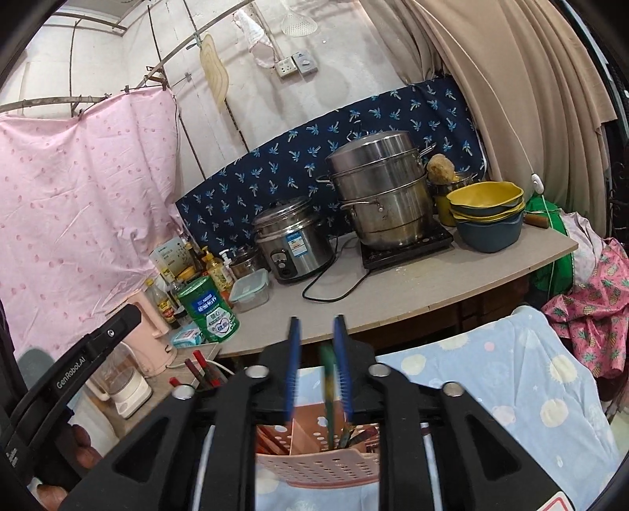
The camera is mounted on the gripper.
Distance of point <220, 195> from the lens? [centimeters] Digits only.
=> 104.8
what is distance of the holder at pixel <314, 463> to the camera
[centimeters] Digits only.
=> 19.0
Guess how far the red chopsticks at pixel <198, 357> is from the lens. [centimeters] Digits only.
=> 23.3
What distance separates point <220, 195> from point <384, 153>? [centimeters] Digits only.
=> 79.0
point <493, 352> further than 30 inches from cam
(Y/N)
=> N
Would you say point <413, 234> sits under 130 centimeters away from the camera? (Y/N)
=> Y
